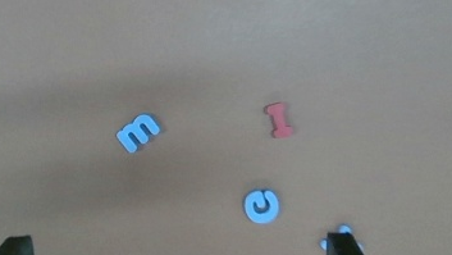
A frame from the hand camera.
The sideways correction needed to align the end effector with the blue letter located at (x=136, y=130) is 6 cm left.
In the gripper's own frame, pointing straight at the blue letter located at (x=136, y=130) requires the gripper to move down.
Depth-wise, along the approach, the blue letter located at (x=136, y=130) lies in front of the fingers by 31 cm.
